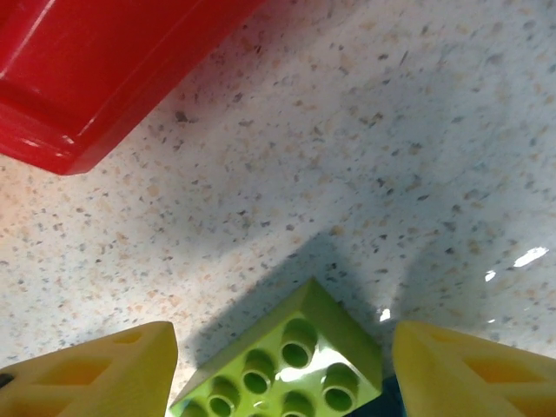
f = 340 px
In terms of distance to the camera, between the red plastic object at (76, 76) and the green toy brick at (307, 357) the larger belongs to the green toy brick.
